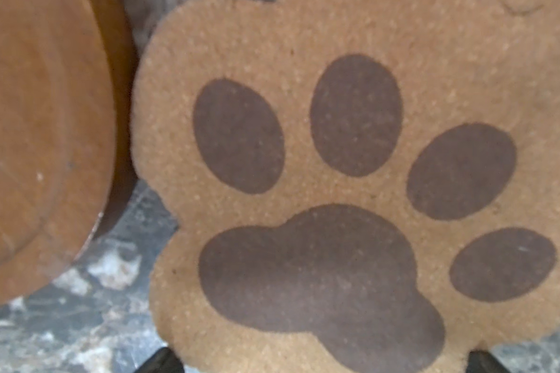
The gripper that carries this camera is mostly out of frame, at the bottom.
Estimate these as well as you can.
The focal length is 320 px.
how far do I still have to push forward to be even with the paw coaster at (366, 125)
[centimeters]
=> 0.5 cm
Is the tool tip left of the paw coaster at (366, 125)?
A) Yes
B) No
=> A)
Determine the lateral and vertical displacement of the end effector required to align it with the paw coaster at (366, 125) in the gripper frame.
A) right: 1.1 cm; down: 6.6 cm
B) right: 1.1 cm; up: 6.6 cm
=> B)
